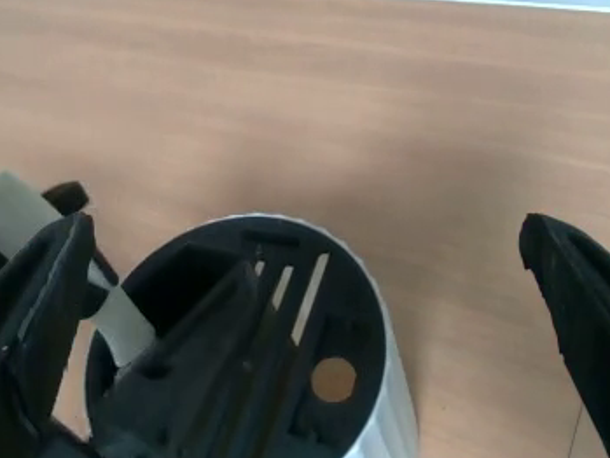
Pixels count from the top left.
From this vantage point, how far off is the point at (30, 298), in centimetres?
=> 9.0 cm
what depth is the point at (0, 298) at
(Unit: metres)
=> 0.089 m
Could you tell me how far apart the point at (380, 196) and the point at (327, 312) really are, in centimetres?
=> 28.6 cm
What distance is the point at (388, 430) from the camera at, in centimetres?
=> 26.9 cm
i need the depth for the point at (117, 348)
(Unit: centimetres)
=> 25.8 cm
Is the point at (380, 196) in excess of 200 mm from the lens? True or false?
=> True
